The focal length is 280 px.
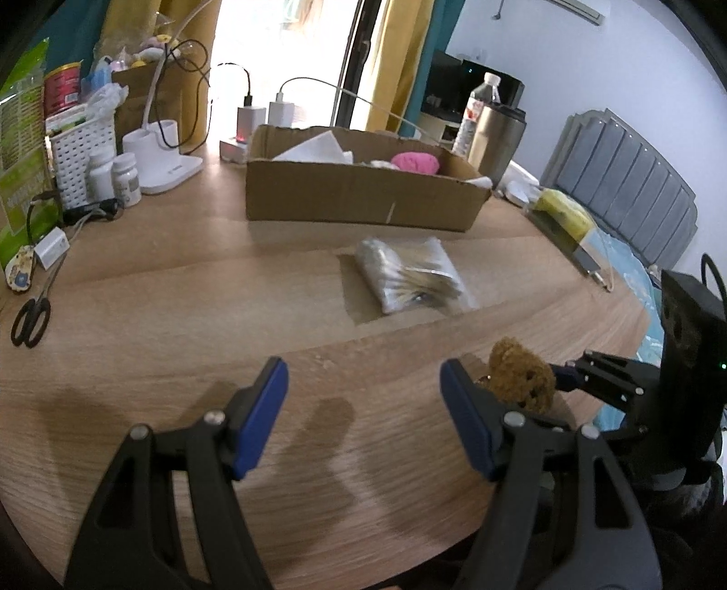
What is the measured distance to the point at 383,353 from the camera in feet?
0.602

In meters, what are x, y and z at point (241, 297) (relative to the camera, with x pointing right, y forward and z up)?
(-0.087, 0.190, -0.003)

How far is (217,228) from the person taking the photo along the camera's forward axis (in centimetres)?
23.7

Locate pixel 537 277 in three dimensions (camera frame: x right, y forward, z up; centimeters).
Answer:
(21.6, 29.3, 1.9)

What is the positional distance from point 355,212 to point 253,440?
0.772 feet

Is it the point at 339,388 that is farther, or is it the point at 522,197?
the point at 522,197

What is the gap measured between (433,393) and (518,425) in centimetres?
10.3

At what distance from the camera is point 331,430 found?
14.1 cm

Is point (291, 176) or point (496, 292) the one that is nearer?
point (291, 176)

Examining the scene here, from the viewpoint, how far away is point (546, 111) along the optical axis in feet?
4.509

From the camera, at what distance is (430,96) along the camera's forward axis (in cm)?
136.8

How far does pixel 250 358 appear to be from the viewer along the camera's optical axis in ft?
0.524

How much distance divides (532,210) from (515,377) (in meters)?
0.408

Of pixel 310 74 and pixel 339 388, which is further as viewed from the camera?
pixel 310 74

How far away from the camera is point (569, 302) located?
0.276m

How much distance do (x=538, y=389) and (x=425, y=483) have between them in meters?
0.091

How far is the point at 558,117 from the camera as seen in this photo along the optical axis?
135.0cm
